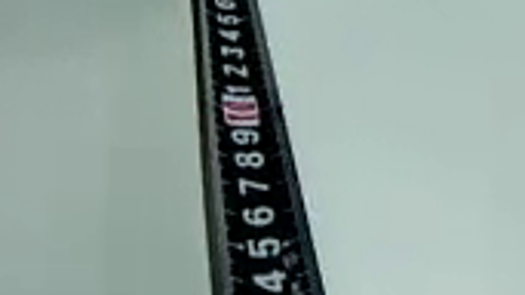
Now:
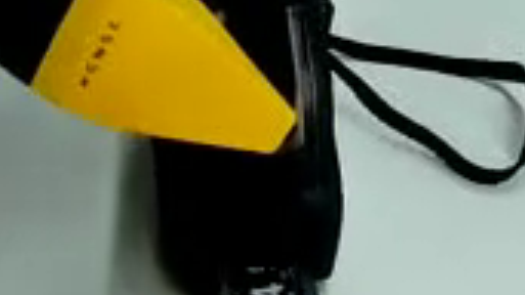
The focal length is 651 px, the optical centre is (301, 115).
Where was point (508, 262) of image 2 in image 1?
out of view
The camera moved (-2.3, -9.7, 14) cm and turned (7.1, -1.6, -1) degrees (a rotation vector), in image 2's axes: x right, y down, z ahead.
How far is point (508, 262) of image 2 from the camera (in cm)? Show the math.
Match in image 1: out of view, so can't triangulate
Estimated depth ≈ 17.0 cm
